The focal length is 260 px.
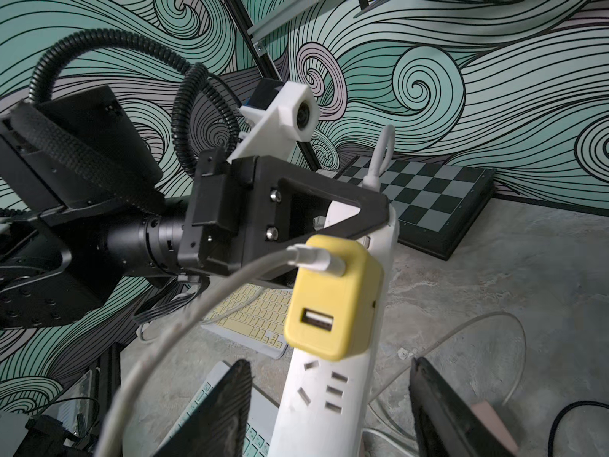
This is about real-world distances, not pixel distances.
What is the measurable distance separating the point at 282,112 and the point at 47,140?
0.432 ft

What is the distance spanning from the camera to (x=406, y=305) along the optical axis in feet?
1.237

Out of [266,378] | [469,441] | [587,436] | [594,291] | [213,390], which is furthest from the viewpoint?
[266,378]

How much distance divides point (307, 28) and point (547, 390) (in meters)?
0.684

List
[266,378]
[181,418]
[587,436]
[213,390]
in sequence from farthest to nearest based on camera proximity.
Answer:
[181,418]
[266,378]
[587,436]
[213,390]

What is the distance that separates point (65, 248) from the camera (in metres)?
0.184

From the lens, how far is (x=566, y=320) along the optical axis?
0.875 ft

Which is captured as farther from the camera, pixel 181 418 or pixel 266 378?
pixel 181 418

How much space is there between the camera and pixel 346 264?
95mm

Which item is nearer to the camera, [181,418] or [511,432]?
[511,432]

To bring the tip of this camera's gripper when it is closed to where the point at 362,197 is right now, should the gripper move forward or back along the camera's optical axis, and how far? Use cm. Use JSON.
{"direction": "forward", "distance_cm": 4.4}

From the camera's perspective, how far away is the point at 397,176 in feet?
1.775

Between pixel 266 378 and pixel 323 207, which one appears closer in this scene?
pixel 323 207

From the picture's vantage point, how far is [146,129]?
638 mm

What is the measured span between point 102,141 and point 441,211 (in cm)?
43.5

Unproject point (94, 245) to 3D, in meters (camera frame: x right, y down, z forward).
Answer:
(-0.149, 0.011, 0.196)

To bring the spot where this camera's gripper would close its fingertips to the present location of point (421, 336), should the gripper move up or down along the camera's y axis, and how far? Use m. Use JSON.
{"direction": "down", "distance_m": 0.086}

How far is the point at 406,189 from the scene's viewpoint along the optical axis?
0.500 m

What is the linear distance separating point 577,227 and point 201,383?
0.635 m

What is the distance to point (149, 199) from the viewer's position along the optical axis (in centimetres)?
16.6

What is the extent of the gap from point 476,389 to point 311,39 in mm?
656

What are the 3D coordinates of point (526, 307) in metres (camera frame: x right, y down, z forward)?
(0.275, 0.091, 0.295)

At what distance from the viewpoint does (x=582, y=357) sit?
241 mm

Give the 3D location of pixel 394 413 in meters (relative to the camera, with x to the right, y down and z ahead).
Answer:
(0.106, 0.203, 0.295)

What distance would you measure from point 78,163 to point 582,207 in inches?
22.52

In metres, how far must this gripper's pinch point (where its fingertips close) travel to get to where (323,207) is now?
0.094

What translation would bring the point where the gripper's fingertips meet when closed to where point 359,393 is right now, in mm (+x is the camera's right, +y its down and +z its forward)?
(18, 23, 25)
